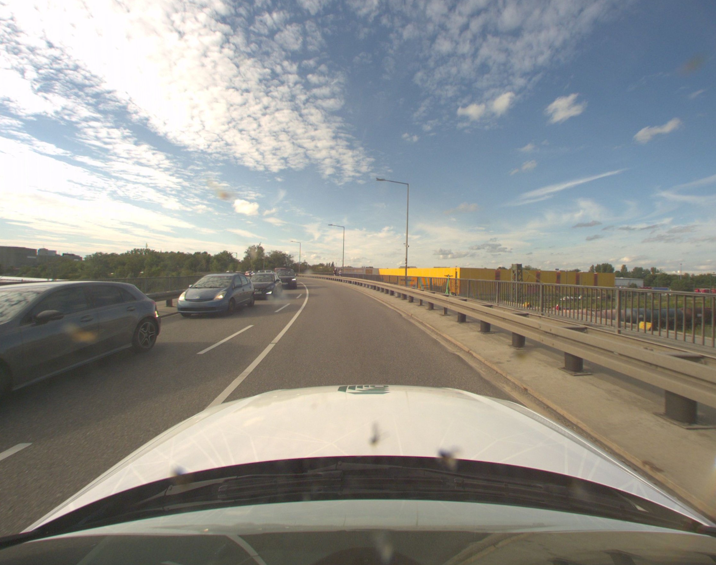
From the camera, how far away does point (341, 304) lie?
13745 mm

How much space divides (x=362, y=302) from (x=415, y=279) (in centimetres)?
834

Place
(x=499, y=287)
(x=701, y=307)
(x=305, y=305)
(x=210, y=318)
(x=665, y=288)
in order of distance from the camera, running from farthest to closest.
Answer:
1. (x=305, y=305)
2. (x=499, y=287)
3. (x=210, y=318)
4. (x=665, y=288)
5. (x=701, y=307)

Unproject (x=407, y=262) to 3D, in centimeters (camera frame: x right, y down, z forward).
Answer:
(397, -161, 2502)

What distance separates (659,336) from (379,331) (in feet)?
19.0

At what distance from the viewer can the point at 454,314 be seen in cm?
943

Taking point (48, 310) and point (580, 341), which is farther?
point (48, 310)

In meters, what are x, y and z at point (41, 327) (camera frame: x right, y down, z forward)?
(-4.15, 0.57, 4.11)

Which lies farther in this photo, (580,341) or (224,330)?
(224,330)

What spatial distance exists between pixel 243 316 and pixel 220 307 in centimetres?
80

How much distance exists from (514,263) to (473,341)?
11890 millimetres

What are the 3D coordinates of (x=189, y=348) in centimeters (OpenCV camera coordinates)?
(-336, 130, 625)

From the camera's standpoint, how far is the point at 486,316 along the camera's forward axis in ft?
19.9

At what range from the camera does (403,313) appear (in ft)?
34.5

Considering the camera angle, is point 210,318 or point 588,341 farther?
point 210,318

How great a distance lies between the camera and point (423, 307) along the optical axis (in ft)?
37.3

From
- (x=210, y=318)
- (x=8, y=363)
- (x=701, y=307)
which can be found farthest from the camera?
(x=210, y=318)

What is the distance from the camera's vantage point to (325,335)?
23.6ft

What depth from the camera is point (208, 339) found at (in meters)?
7.01

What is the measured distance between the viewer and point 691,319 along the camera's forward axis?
203 inches

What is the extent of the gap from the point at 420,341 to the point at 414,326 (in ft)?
5.44

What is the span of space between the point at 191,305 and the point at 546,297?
1099 cm

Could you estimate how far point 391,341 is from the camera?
21.5 feet
